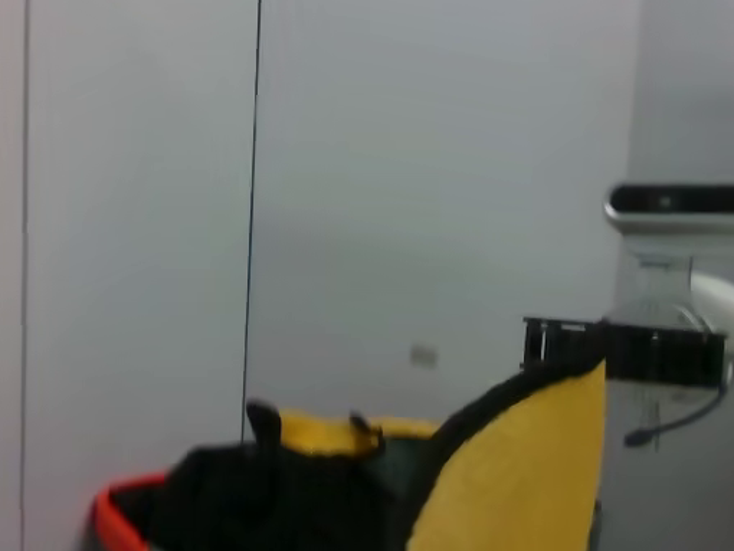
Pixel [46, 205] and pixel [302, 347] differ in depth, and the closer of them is pixel [46, 205].
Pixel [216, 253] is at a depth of 84.4 centimeters.
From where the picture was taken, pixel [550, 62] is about 89.5 centimeters away.
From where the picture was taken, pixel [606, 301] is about 93.4 centimeters away.
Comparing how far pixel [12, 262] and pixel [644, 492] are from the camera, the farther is pixel [644, 492].
